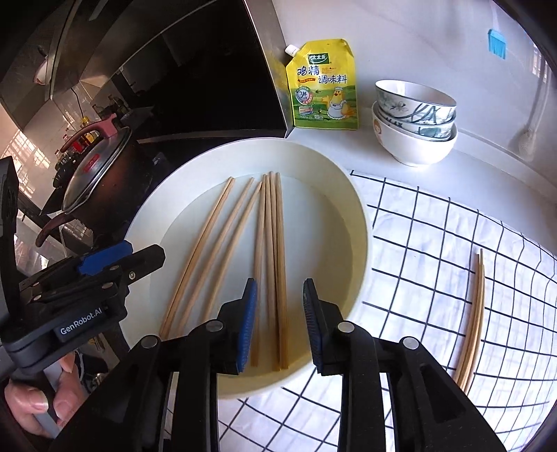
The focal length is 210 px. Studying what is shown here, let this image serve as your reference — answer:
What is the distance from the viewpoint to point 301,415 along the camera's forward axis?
0.516ft

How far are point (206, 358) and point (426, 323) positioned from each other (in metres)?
0.21

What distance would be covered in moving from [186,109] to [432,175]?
52.1 centimetres

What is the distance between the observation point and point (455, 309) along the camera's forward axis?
16.6 centimetres

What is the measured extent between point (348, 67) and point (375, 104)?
0.09 meters

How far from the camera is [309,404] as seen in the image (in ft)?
0.53

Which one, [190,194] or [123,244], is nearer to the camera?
[123,244]

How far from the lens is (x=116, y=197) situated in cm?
25.1

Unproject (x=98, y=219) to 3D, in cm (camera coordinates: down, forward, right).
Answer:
(-2.7, 24.7, -28.6)

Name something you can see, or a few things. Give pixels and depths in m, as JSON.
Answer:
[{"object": "yellow seasoning pouch", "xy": [322, 85], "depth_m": 0.301}, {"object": "black grid", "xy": [434, 261], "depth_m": 0.198}]

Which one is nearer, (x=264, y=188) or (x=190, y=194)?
(x=264, y=188)

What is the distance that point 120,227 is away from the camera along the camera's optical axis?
289mm

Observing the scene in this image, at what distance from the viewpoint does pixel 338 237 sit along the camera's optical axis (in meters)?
0.22

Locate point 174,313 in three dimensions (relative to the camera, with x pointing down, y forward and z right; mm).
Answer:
(88, 217, -122)

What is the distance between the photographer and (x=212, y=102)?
36.3cm

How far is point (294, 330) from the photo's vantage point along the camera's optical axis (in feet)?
0.60

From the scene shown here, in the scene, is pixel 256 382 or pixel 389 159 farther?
pixel 389 159

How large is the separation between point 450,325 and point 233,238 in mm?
269
